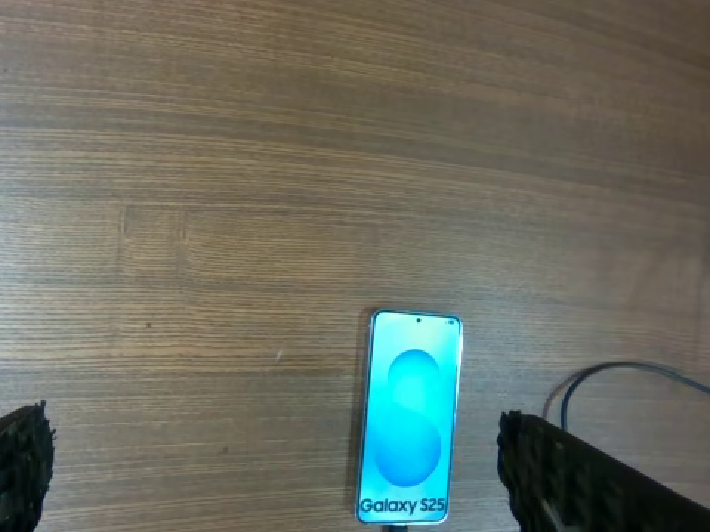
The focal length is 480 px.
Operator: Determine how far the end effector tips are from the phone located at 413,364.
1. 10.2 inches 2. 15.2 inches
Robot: 1.
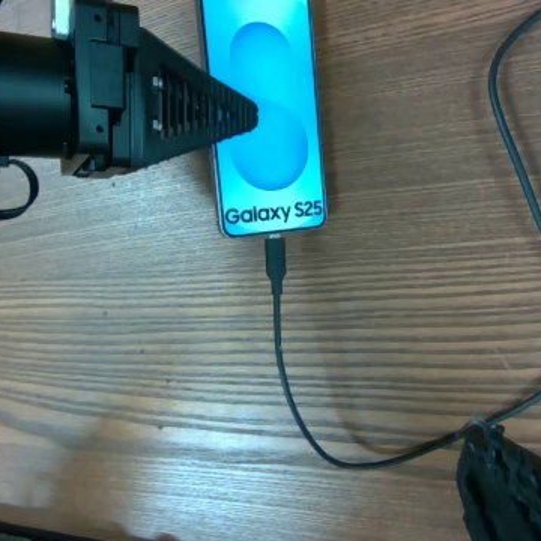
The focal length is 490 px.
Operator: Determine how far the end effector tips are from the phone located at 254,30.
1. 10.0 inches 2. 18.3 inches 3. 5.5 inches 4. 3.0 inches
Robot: 1.
